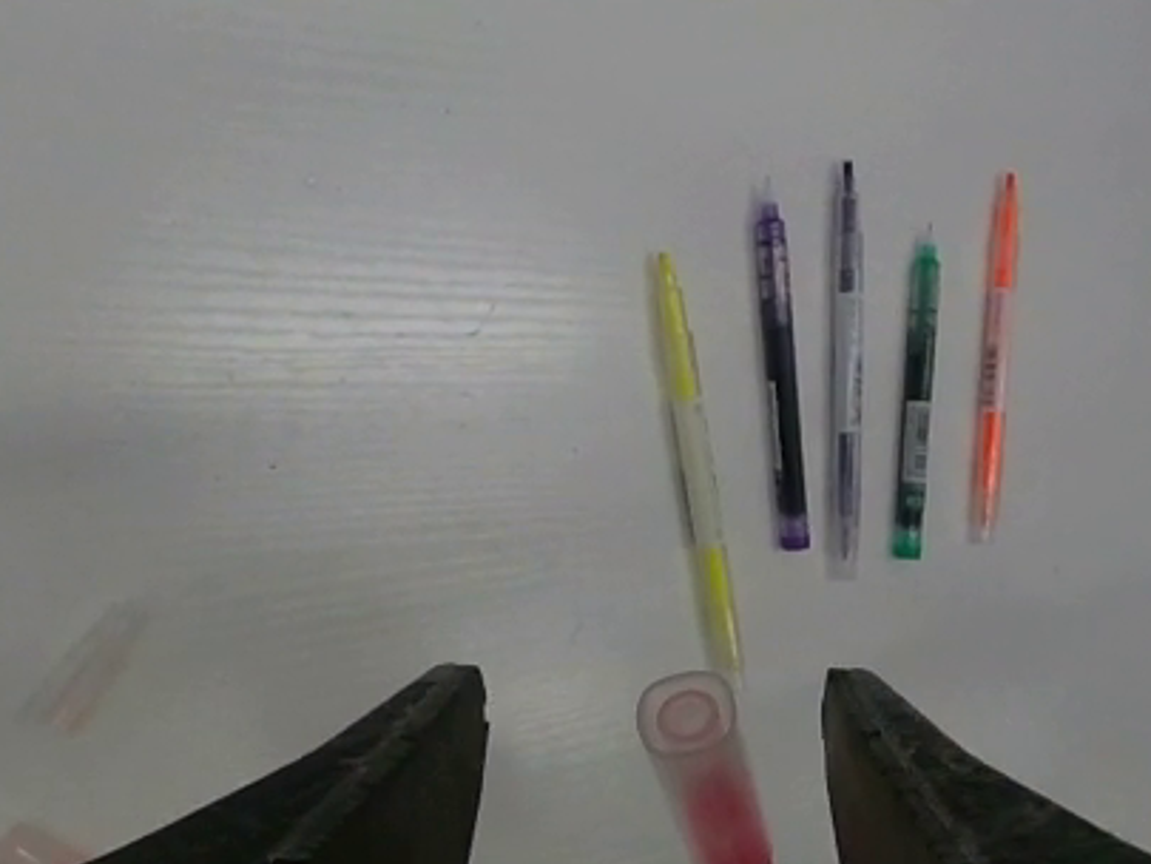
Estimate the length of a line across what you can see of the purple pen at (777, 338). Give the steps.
True size ≈ 11.8 cm
Edges: (766, 191), (794, 548)
Size in the image = √((794 - 766)² + (548 - 191)²) = 358 px
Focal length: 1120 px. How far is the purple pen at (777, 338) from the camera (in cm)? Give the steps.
Depth = focal length · true size / size in the image = 1120 · 11.8 / 358 = 36.9 cm
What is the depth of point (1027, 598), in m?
0.467
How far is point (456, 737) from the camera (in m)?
0.128
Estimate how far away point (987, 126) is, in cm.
42.3
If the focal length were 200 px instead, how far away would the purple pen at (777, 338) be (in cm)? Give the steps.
Depth = focal length · true size / size in the image = 200 · 11.8 / 358 = 6.6 cm
